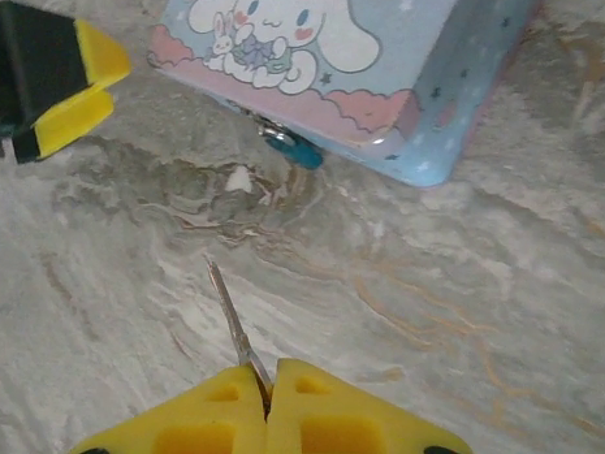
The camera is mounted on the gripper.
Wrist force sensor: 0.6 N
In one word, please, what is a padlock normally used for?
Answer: Securing
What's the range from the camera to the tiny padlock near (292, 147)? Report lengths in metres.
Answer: 0.278 metres.
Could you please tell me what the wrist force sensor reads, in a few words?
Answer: It reads 0.6 N
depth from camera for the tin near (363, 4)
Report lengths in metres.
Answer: 0.207 metres.
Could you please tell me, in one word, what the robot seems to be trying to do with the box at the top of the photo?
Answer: Unlocking
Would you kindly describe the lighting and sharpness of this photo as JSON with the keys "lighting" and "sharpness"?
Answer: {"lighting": "dim", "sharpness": "slightly soft"}
